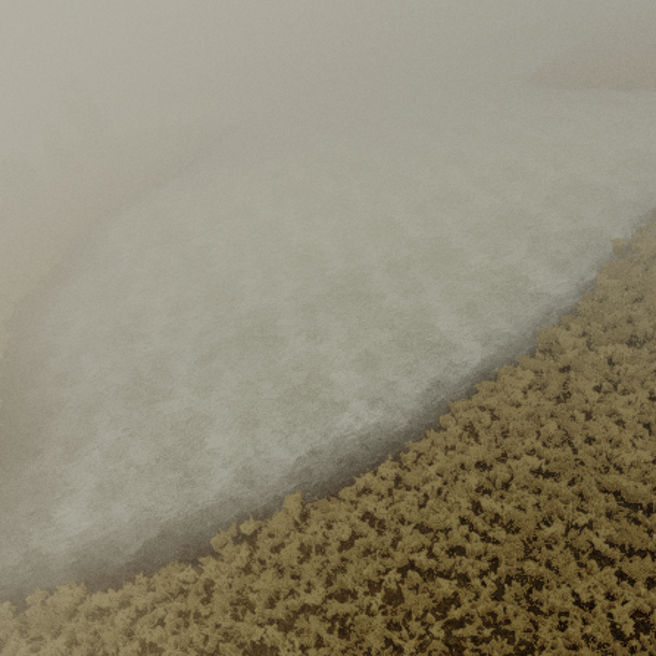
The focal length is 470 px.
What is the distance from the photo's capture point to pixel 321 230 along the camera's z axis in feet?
98.2

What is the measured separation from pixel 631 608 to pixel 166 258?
1120 inches

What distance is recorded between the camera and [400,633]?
9863mm

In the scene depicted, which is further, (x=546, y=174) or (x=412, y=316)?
(x=546, y=174)

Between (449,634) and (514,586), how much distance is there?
1850mm

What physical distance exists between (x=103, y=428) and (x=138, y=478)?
3.42 m

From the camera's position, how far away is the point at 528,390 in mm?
14829

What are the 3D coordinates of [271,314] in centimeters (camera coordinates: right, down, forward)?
(-271, -59, 2253)

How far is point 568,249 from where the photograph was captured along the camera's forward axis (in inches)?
883

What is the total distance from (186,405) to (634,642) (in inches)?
593

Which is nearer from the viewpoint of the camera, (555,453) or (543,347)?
(555,453)

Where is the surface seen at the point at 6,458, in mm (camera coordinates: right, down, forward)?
(-11908, 4849, 16970)

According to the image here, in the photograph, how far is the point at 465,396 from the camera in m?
15.5

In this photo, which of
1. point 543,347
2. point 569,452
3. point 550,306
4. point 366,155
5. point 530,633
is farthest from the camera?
point 366,155

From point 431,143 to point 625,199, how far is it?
741 inches

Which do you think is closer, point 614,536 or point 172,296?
point 614,536

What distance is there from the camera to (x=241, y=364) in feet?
64.2

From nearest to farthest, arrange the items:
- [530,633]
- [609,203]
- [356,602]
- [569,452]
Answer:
1. [530,633]
2. [356,602]
3. [569,452]
4. [609,203]
